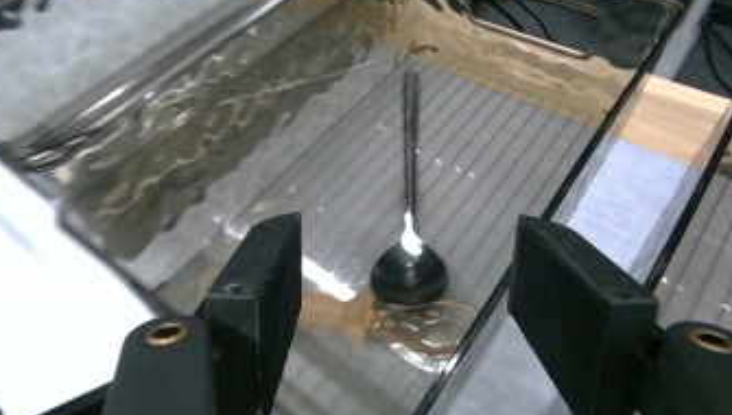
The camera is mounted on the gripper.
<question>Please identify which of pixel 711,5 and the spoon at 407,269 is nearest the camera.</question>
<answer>the spoon at 407,269</answer>
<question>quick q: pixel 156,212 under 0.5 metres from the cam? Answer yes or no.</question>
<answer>yes</answer>
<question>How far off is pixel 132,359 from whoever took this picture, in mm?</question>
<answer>59 millimetres</answer>
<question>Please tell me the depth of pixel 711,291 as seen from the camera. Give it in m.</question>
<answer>0.219 metres</answer>
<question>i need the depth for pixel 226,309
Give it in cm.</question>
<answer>7.0 centimetres</answer>
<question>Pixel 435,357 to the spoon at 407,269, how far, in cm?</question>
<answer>4.3 centimetres</answer>
